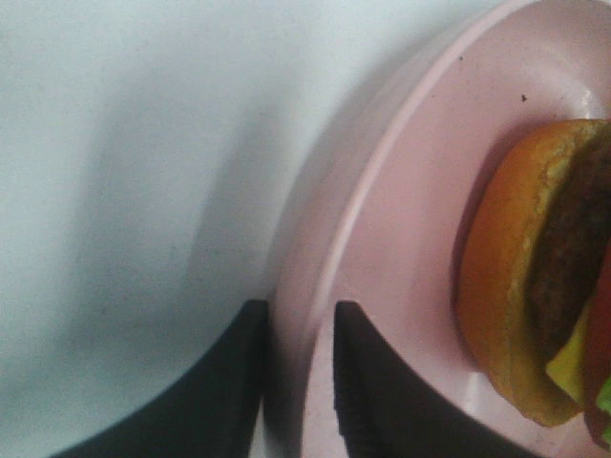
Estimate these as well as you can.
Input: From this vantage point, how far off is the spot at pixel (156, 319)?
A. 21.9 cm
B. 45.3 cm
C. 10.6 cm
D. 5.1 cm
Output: C
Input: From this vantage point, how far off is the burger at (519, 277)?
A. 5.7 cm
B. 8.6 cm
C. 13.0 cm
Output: C
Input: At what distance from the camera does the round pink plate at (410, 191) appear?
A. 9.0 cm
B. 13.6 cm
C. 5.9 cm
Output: B
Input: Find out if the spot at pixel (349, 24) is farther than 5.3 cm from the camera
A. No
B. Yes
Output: B
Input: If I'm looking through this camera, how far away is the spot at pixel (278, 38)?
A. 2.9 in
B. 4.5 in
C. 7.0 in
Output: B
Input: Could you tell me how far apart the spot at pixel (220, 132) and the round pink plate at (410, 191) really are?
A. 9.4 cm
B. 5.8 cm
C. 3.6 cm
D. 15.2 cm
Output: B
